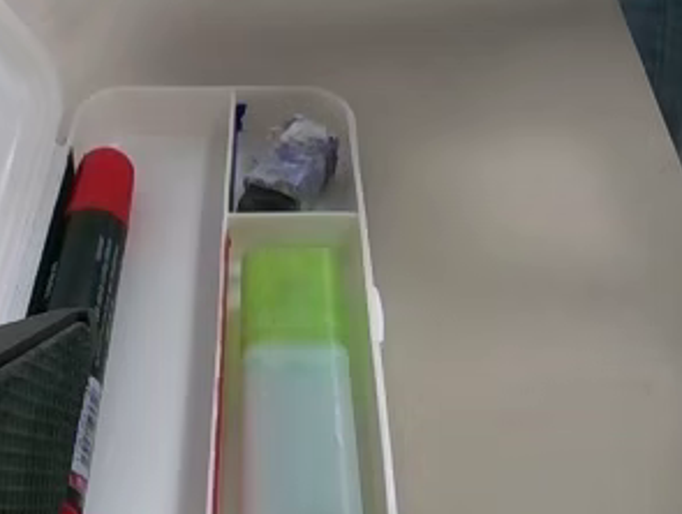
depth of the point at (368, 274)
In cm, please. 23.0cm.
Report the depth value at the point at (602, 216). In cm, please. 27.8cm.
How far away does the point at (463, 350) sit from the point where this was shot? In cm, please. 23.6cm.
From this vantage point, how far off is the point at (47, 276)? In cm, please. 22.5cm.
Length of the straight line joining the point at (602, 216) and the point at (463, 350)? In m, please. 0.074m.
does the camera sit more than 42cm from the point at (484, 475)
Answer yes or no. No.
